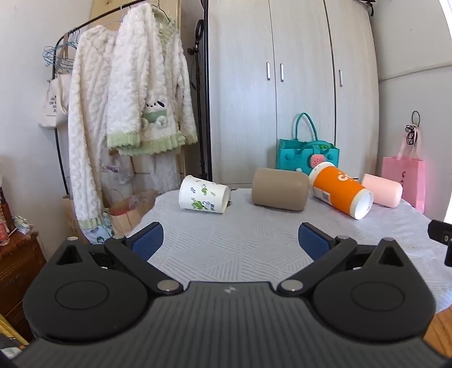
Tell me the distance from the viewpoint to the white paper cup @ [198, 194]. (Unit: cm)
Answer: 38.0cm
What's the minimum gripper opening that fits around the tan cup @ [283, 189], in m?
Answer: 0.073m
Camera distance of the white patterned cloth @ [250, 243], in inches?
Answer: 11.9in
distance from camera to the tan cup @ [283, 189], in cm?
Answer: 38.6cm
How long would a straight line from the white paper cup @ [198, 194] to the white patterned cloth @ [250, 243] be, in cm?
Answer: 13.4cm
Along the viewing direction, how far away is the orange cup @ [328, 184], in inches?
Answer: 15.5in
